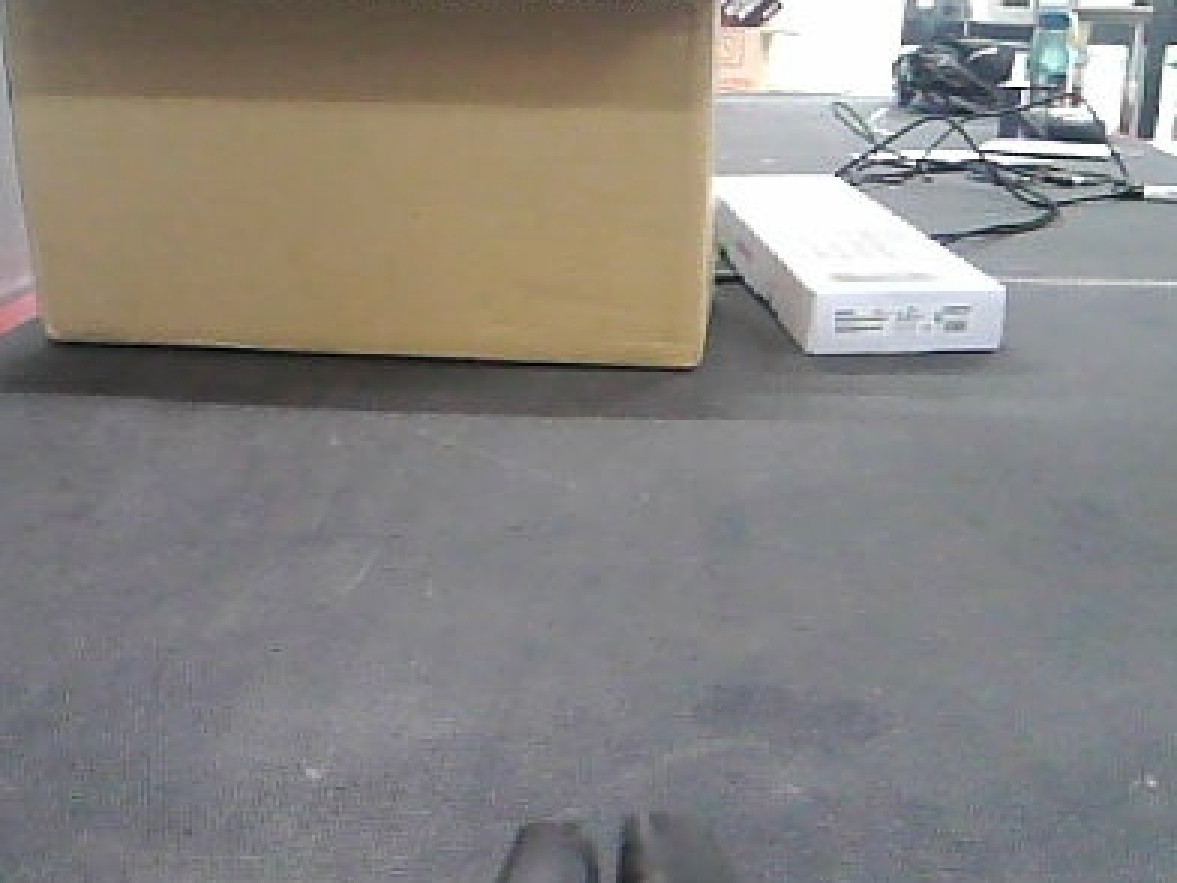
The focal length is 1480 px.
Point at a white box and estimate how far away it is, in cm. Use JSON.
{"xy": [845, 274], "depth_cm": 107.1}
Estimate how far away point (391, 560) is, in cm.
67.7
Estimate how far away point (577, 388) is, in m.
0.946
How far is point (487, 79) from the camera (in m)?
0.933
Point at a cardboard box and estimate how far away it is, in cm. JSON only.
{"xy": [310, 160], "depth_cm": 96.1}
